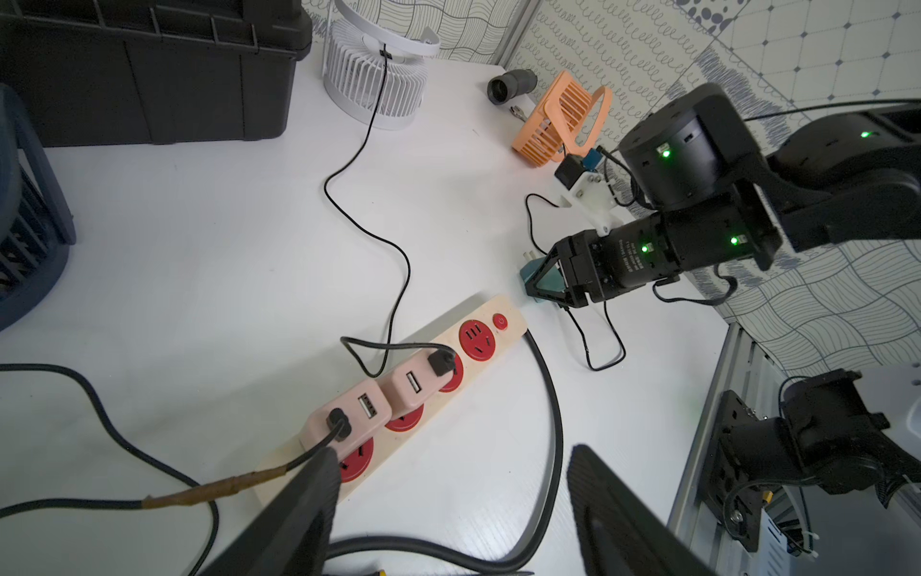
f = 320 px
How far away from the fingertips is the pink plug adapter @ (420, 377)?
3.9 inches.
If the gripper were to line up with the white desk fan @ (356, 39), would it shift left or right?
Left.
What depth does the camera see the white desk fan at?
14.2 inches.
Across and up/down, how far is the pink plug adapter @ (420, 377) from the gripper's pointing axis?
Left by 0.8 inches, then down by 1.8 inches.
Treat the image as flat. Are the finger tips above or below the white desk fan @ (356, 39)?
Below.
